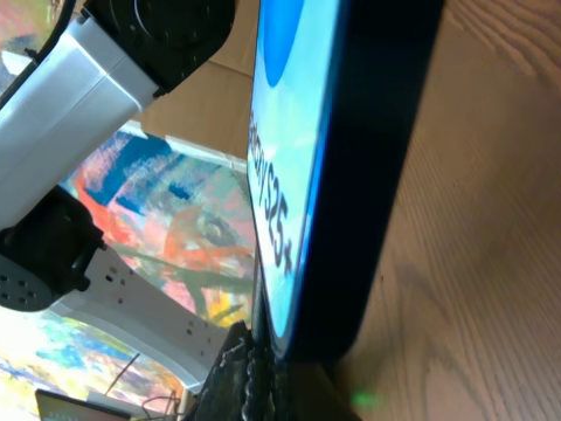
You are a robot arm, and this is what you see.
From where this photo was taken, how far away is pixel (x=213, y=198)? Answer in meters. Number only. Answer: 1.042
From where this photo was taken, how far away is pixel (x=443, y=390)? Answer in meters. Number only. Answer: 0.333
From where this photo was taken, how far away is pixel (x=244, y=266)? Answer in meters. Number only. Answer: 1.208
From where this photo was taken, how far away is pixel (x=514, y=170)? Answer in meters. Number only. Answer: 0.330
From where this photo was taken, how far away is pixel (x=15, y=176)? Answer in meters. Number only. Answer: 0.231
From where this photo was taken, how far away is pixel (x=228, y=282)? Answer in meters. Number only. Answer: 1.256
